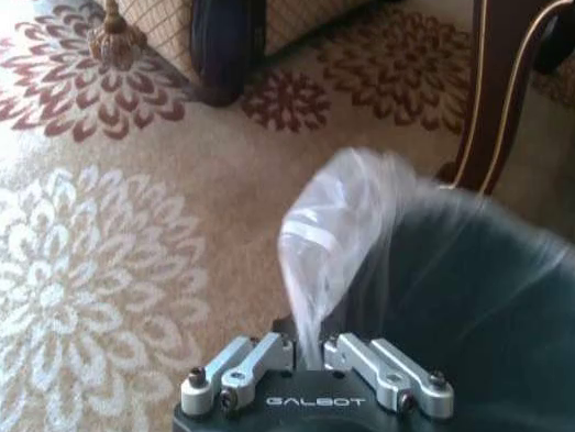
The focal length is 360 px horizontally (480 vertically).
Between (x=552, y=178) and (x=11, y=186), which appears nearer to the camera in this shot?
(x=11, y=186)

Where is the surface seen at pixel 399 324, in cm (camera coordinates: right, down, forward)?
(7.9, 5.8, 25.4)

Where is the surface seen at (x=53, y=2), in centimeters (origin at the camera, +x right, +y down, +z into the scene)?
(-71.8, -49.0, 107.4)

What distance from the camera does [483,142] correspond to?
0.585 m

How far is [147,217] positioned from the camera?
618 millimetres

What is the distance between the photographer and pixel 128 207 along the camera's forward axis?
2.051 ft

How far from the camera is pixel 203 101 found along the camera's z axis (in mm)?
827

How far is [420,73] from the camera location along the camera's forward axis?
1.019 metres

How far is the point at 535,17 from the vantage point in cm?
46.8

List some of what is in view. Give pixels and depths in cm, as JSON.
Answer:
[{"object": "bin", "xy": [502, 308], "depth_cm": 25.1}, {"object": "table leg", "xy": [495, 75], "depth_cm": 53.3}]

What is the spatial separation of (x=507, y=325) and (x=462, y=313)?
0.097 ft

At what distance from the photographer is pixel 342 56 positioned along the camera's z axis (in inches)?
40.19

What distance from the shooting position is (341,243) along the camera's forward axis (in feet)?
0.678

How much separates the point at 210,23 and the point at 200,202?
0.912ft

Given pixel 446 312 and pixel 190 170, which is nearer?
pixel 446 312

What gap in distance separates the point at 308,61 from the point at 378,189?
827 mm

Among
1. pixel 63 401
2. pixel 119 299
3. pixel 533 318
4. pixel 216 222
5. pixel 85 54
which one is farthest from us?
pixel 85 54

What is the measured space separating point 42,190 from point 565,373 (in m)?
0.742
